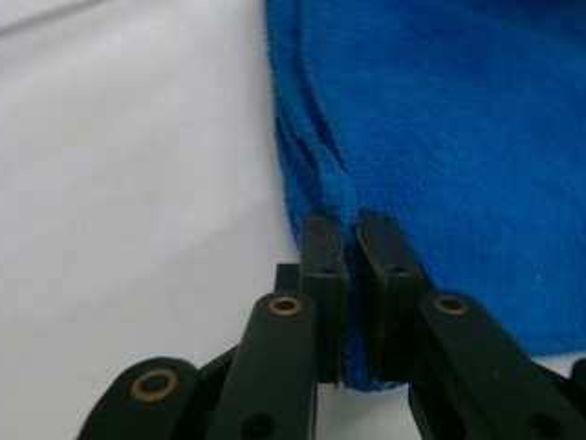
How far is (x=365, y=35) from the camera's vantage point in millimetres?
136

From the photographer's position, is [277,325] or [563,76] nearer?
[277,325]

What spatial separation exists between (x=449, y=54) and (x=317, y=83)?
0.173 ft

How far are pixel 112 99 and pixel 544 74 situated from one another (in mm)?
151

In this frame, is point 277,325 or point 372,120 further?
point 372,120

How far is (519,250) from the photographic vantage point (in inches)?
4.24

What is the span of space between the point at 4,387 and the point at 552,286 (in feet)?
0.468

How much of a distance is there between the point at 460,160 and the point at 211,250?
0.079 meters

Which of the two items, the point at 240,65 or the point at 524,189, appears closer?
the point at 524,189

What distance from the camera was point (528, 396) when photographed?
0.049 metres

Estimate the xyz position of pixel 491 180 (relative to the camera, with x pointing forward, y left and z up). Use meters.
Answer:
(0.117, -0.059, 0.012)

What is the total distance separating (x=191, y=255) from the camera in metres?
0.117

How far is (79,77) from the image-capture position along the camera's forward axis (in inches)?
5.28

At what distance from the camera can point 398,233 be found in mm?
87

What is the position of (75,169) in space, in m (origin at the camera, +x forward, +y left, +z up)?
(0.122, 0.066, 0.015)

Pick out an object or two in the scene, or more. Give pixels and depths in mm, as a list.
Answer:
- blue cloth (502, 145): 124 mm

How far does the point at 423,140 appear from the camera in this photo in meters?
0.120

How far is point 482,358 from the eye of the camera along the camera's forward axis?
56 millimetres
